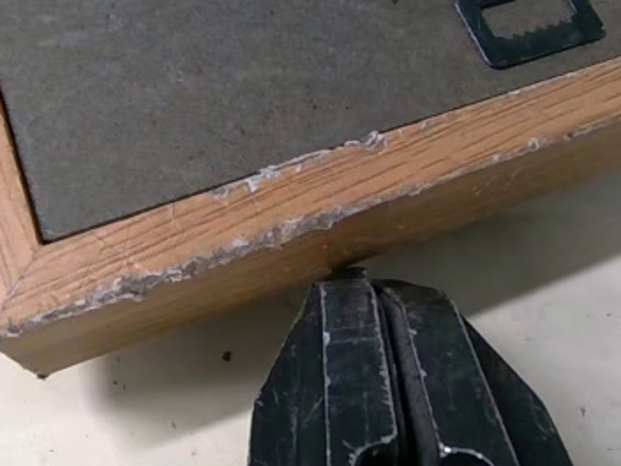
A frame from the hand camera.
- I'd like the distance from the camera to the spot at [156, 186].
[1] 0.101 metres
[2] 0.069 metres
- 1
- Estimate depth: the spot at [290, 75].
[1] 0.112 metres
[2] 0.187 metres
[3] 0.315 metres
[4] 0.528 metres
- 1
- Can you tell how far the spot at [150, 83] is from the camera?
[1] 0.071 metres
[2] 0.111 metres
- 2
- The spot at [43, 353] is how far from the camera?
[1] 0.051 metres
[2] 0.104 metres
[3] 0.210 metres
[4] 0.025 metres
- 2
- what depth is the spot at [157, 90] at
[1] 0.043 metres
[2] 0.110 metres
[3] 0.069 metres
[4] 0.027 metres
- 2
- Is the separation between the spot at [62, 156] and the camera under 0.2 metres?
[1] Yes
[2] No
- 1
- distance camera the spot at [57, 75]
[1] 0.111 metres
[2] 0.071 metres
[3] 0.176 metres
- 1
